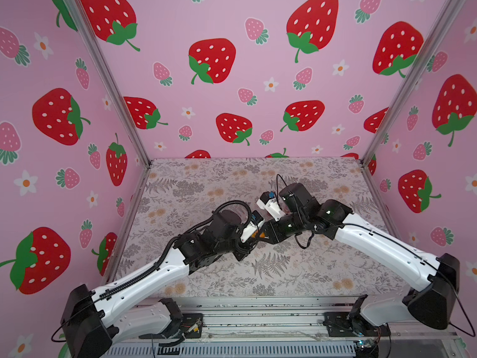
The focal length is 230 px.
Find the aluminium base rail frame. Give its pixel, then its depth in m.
(292, 328), 0.755 m
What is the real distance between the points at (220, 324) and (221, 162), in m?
0.75
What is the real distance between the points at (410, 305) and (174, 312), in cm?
58.3
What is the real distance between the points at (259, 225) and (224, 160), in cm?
65.9
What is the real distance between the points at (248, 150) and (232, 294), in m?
0.70
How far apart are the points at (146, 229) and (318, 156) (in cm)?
93.7
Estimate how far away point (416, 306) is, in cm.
44.2
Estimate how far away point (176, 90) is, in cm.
97.0
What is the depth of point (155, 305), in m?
0.63
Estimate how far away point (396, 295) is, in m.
0.53
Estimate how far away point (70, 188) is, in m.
0.73
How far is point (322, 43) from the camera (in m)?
0.83
